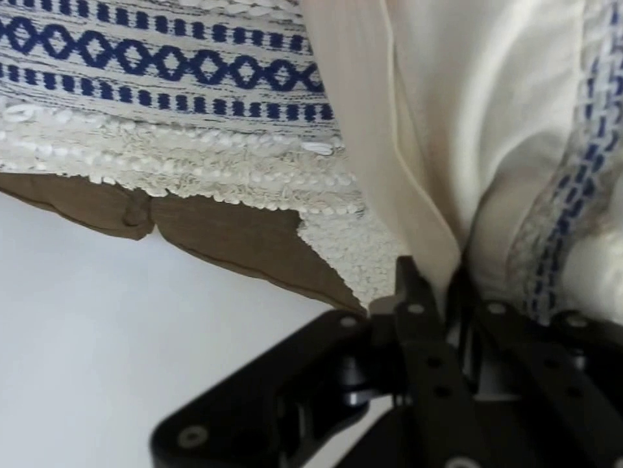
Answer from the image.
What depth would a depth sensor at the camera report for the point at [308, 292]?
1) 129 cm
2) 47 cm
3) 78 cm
3)
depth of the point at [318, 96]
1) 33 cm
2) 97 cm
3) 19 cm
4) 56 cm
4)
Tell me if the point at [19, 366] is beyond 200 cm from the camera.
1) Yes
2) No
2)
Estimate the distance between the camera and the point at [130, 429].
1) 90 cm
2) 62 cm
1)
